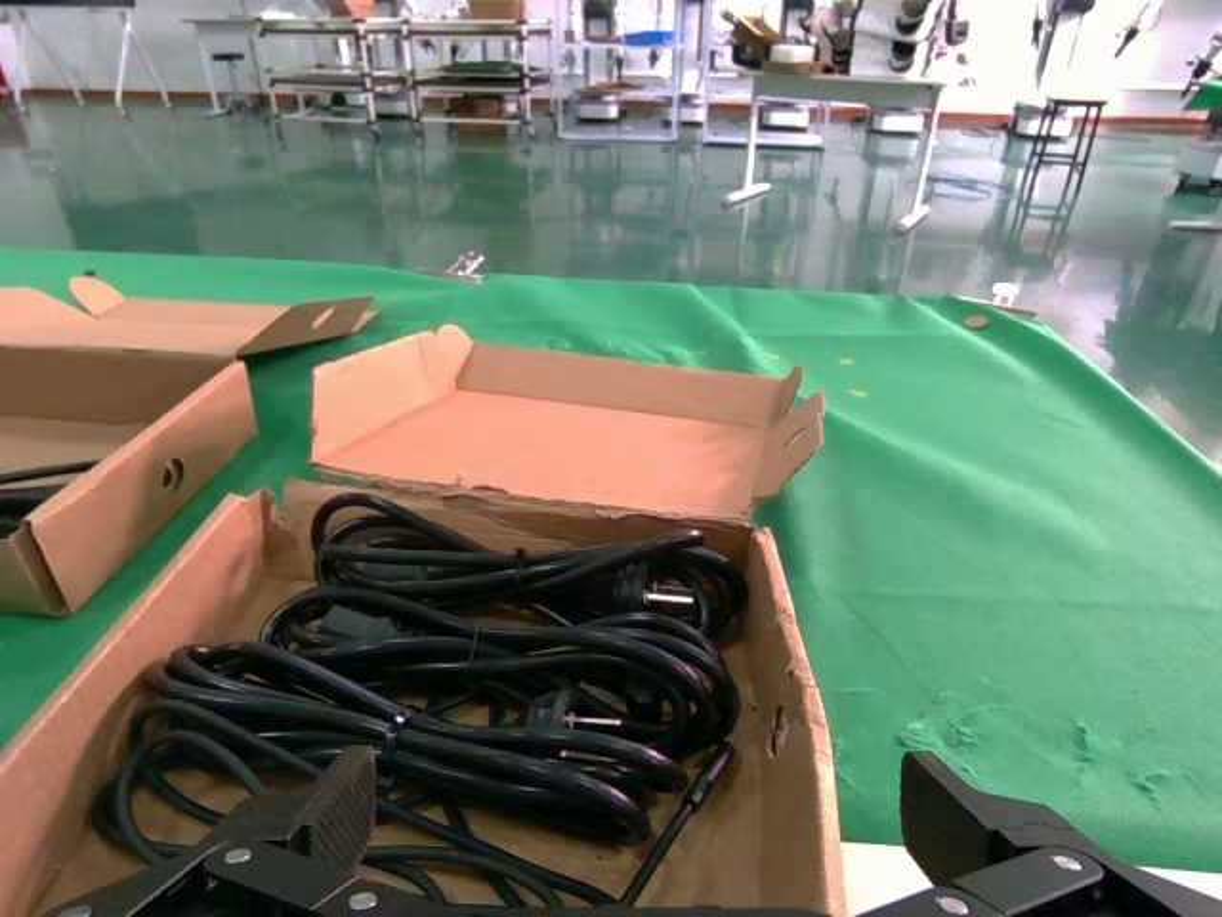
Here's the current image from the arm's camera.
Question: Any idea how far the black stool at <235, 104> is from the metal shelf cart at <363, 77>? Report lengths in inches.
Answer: 35.8 inches

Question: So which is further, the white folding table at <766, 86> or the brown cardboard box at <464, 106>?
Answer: the brown cardboard box

